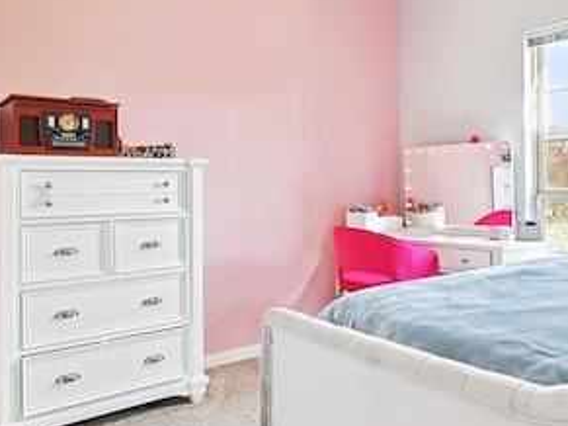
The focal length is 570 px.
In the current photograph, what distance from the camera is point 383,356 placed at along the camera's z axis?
4.09ft

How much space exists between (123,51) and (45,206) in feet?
3.35

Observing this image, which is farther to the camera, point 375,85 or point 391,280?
point 375,85

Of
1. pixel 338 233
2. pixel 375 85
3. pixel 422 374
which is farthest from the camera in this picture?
pixel 375 85

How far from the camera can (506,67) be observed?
340 centimetres

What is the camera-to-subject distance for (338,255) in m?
3.26

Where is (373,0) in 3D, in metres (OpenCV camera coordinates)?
(0.67, -1.55, 4.03)

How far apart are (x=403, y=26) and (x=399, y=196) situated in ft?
4.19

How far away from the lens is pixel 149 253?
2749 millimetres

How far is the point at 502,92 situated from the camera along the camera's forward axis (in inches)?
135

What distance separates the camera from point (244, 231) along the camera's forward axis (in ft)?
11.6

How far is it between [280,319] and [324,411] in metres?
0.29

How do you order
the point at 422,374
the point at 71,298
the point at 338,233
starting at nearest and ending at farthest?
the point at 422,374 → the point at 71,298 → the point at 338,233

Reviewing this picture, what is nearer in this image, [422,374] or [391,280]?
[422,374]

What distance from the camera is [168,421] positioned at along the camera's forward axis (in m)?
2.67

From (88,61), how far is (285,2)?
1.30m

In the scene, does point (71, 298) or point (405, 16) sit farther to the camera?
point (405, 16)

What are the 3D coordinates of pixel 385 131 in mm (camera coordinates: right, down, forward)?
(768, -604, 4140)

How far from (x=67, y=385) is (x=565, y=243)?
2.71 metres

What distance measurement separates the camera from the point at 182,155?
330 cm

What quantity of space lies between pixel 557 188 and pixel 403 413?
257 centimetres

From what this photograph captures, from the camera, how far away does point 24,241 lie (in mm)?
2467

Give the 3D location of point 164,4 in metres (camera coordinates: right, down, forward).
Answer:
(-0.63, -1.15, 3.21)
